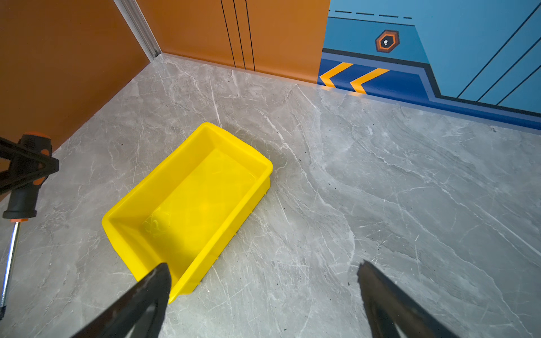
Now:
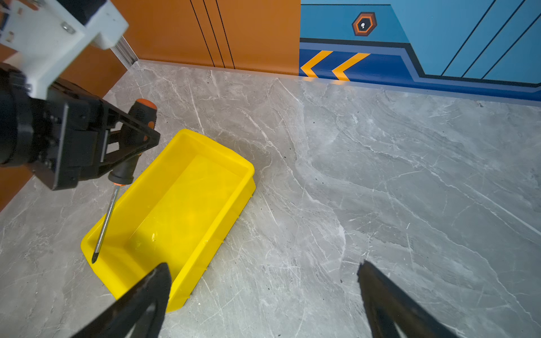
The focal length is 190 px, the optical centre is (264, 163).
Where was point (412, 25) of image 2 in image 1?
[433, 47]
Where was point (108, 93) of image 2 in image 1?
[131, 81]
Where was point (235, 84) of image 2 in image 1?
[255, 86]
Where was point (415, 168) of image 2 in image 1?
[426, 184]
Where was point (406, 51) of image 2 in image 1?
[425, 71]
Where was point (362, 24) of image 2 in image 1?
[385, 41]
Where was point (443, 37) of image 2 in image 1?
[463, 61]
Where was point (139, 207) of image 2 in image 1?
[157, 192]
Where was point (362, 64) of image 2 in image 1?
[380, 79]
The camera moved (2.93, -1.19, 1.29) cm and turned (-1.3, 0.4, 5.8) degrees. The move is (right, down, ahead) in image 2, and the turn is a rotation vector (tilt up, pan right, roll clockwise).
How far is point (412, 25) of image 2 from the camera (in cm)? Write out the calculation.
Match in image 1: (433, 47)
Lens distortion: small, but non-square pixels can throw off triangulation
Depth ≈ 37.0 cm
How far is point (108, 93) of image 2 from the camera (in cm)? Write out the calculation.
Match in image 1: (131, 81)
Lens distortion: small, but non-square pixels can throw off triangulation
Depth ≈ 59.2 cm
